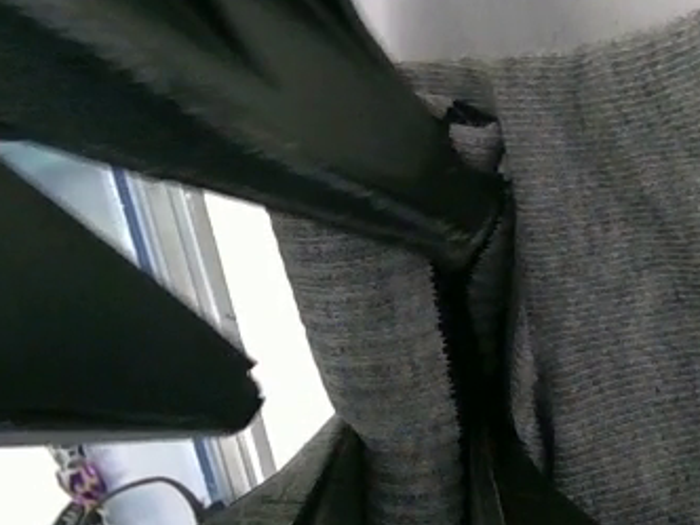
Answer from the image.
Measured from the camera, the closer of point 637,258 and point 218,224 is point 637,258.
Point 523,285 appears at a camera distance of 11.8 centimetres.
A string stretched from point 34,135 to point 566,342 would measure 7.4 centimetres.
